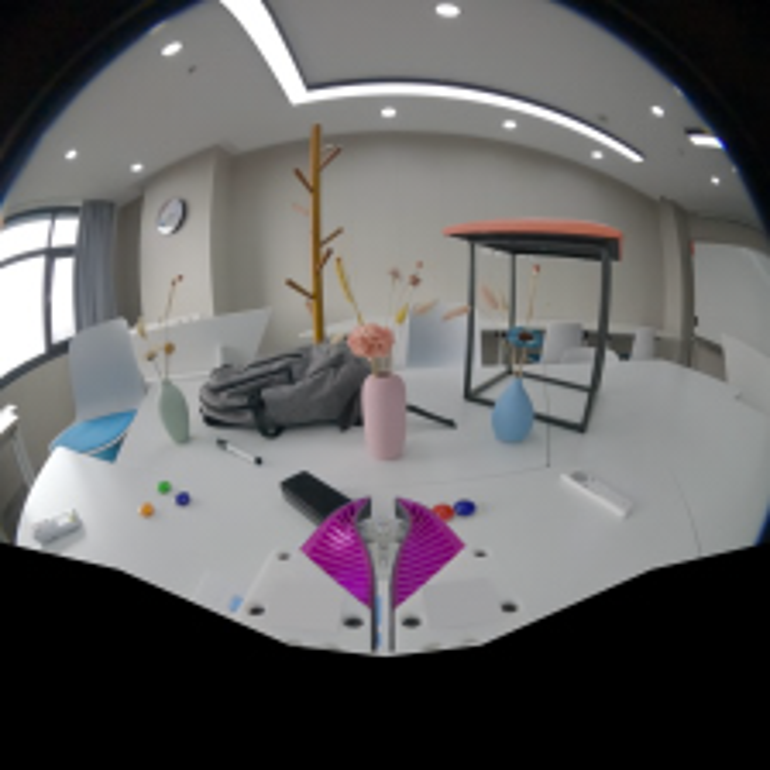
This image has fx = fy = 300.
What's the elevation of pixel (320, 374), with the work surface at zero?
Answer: 4.8 inches.
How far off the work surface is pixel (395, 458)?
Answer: 0.0 inches.
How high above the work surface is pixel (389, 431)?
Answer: 2.3 inches.
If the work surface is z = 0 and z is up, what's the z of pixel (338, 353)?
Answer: 6.2 inches.
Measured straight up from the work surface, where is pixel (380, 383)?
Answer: 5.7 inches.
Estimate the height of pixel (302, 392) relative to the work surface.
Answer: 3.6 inches.
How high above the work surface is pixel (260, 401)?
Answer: 3.1 inches.
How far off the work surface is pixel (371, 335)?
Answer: 9.1 inches.
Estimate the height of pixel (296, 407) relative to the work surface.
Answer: 2.4 inches.
